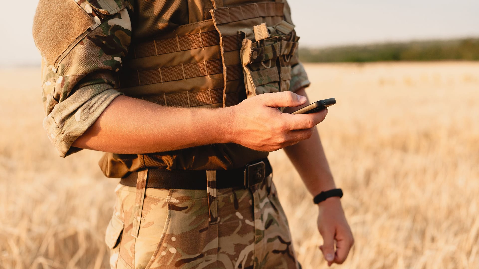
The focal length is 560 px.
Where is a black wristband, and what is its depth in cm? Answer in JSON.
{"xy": [327, 195], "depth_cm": 141.8}
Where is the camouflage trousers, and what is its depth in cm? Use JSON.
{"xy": [200, 230], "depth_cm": 115.0}
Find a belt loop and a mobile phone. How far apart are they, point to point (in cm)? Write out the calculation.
Belt loop: at (139, 201), depth ≈ 113.9 cm
Mobile phone: at (315, 106), depth ≈ 98.2 cm
Difference in the image plane ≈ 38.5 cm
Depth difference = 113.9 − 98.2 = 15.7 cm
Total distance = √(difference in the image plane² + depth difference²) = √(38.5² + 15.7²) = 41.6 cm
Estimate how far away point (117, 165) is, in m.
1.189
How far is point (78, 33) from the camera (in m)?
0.997
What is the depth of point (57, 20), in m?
1.005
